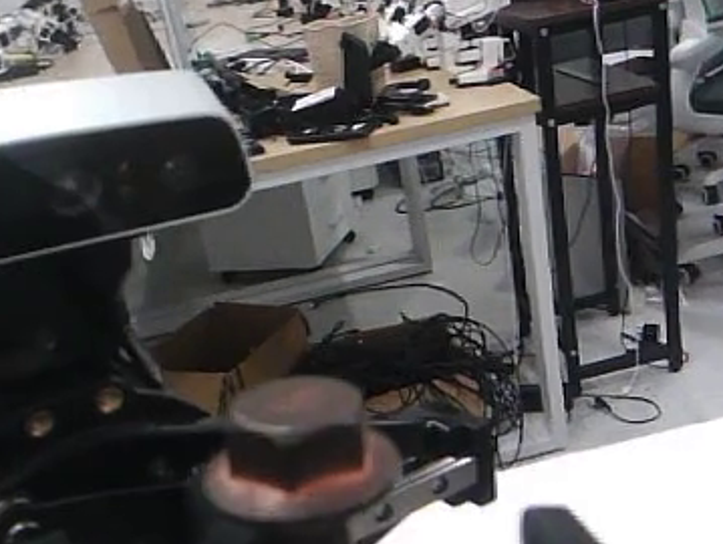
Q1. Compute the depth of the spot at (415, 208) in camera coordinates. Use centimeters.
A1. Approximately 291.2 cm.

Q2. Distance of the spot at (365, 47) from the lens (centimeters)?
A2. 182.9 cm, roughly.

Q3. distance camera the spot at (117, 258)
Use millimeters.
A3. Somewhere near 205 mm.

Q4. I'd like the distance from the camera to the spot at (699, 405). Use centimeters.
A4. It's about 201.1 cm away.

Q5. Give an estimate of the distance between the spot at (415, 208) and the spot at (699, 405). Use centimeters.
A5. Roughly 114.8 cm.

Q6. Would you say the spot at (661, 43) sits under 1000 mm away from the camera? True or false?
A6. false

